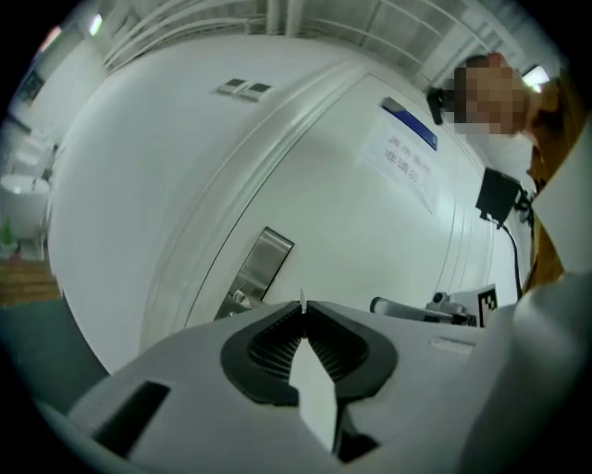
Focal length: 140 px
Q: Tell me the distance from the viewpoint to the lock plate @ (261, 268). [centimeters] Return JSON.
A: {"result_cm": 27}
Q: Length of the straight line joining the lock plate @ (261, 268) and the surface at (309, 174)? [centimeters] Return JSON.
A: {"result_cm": 23}
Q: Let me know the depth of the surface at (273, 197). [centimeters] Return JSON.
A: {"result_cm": 30}
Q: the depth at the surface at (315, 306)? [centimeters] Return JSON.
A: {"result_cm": 9}
